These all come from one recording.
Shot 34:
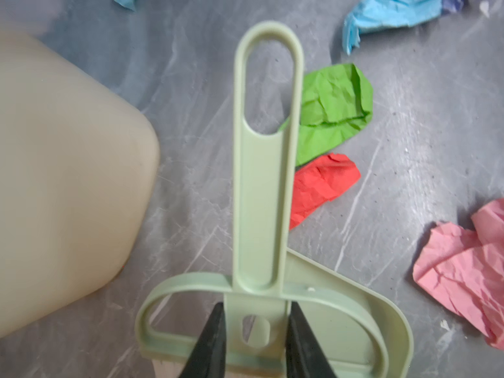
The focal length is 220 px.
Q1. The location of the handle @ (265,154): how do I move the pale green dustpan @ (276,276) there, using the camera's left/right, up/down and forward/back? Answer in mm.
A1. left by 4, up by 39, back by 12

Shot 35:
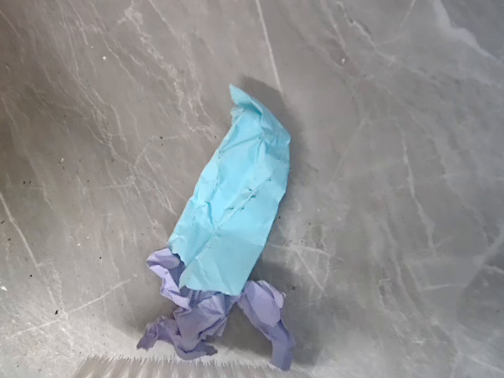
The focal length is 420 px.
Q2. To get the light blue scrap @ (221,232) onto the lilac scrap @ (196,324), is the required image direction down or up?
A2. down

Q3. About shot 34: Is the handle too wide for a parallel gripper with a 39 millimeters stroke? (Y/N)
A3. N.

